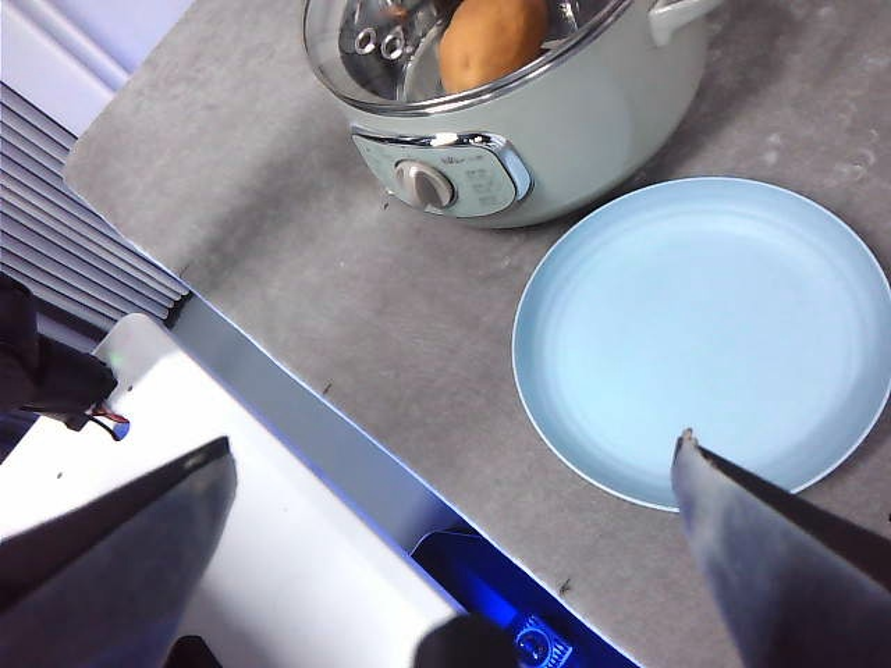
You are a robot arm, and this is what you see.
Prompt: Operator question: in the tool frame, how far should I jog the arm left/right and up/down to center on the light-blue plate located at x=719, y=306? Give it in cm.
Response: 15.4 centimetres right, 4.7 centimetres down

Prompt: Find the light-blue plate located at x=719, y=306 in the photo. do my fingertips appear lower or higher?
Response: lower

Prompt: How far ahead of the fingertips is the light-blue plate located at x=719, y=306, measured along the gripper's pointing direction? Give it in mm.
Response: 233 millimetres

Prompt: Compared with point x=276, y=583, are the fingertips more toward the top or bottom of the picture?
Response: top

